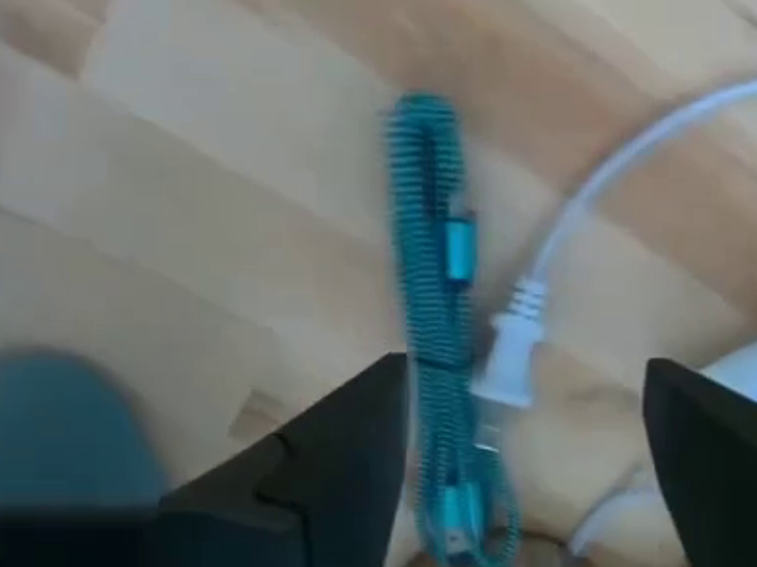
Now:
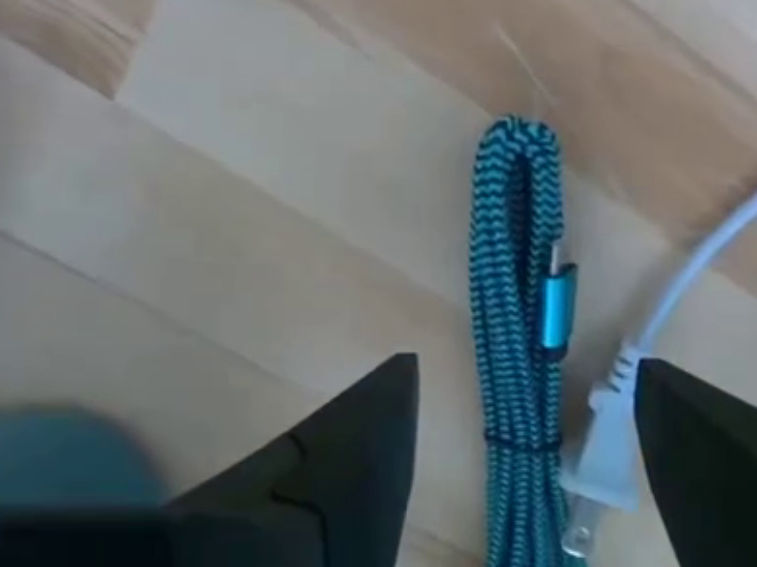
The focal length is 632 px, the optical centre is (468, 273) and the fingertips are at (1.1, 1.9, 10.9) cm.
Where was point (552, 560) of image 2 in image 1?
[472, 460]
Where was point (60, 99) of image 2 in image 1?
[30, 81]
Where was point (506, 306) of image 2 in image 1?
[423, 254]
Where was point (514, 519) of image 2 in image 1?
[439, 427]
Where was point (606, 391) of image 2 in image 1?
[507, 315]
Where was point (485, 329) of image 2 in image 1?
[406, 275]
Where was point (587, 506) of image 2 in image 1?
[492, 406]
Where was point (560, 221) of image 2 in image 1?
[459, 176]
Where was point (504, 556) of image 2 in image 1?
[433, 459]
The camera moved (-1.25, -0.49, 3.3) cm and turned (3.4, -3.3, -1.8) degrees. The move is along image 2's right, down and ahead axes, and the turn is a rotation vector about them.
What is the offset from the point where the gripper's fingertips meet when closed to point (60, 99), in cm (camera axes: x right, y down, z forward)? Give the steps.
Match in image 1: (30, 81)
Lens distortion: small
With the camera's turn undone = (30, 81) rotated by (-3.4, 3.3, 1.8) degrees = (94, 115)
Parallax in x = 94 - 60 = 34 px
Pixels from centre = 94 - 468 = -374 px
Depth = (focal length × move right - pixels from centre × move ahead) / parallax = (632 × (-1.25) - (-374) × 3.3) / 34 = (-790 - (-1234.2)) / 34 = 444.2 / 34 = 13.1 cm
Right of the camera = (x - centre x) × depth / focal length = (60 - 468) × 13.1 / 632 = -8.5 cm
Down from the camera = (y - centre y) × depth / focal length = (99 - 273) × 13.1 / 632 = -3.6 cm
From the fingertips = (right, down, depth) - fingertips = (-8.5, -3.6, 13.1) - (1.1, 1.9, 10.9) = (-9.6, -5.5, 2.2) cm
Between the fingers? no
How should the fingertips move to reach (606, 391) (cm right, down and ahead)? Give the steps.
Match in image 1: (507, 315)
Lens distortion: small
With the camera's turn undone = (507, 315) rotated by (-3.4, 3.3, 1.8) degrees = (542, 355)
Parallax in x = 542 - 606 = -64 px
Pixels from centre = 542 - 468 = 74 px
Depth = (focal length × move right - pixels from centre × move ahead) / parallax = (632 × (-1.25) - 74 × 3.3) / (-64) = (-790 - 244.2) / (-64) = -1034.2 / (-64) = 16.2 cm
Right of the camera = (x - centre x) × depth / focal length = (606 - 468) × 16.2 / 632 = 3.5 cm
Down from the camera = (y - centre y) × depth / focal length = (391 - 273) × 16.2 / 632 = 3.0 cm
From the fingertips = (right, down, depth) - fingertips = (3.5, 3.0, 16.2) - (1.1, 1.9, 10.9) = (2.4, 1.1, 5.3) cm
Between the fingers? no
